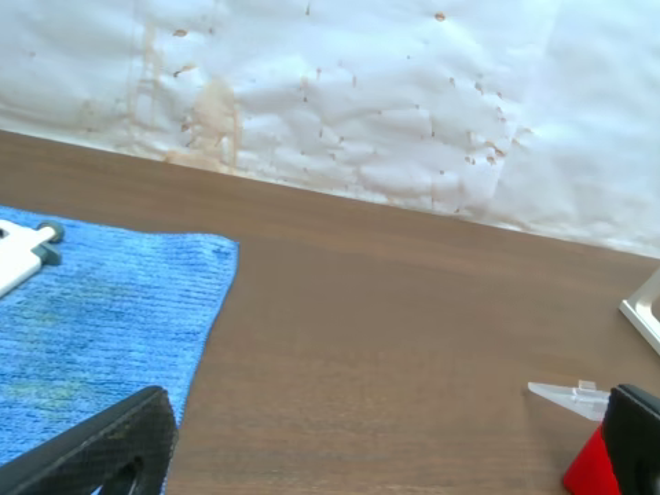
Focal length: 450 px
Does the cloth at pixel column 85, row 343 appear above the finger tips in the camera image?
Yes.

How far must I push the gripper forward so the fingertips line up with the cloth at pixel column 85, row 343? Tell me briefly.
15.4 centimetres in the pointing direction.

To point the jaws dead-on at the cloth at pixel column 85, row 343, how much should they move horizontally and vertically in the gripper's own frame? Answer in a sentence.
It's 20.7 centimetres left and 11.5 centimetres down in the gripper's frame.

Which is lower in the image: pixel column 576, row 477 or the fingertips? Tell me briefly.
Pixel column 576, row 477 is lower in the image.

